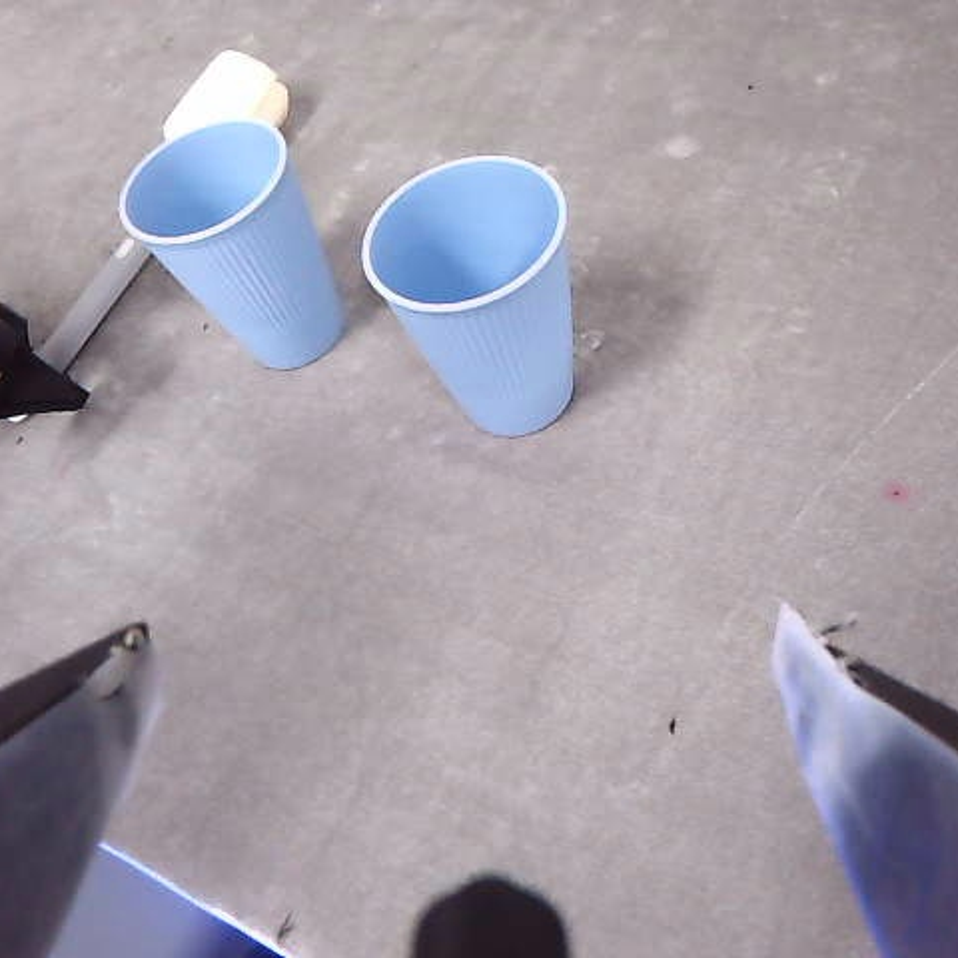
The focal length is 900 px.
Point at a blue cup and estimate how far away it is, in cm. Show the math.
Pixel: (468, 244)
Opposite edges: (461, 161), (474, 422)
Apparent span = sqrt((474 - 461)^2 + (422 - 161)^2) = 261 px
Real span ≈ 11.4 cm
Distance = focal length * real span / apparent span = 900 * 11.4 / 261 = 39.3 cm
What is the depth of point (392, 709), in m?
0.371
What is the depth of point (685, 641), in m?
0.354
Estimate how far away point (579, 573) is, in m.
0.380
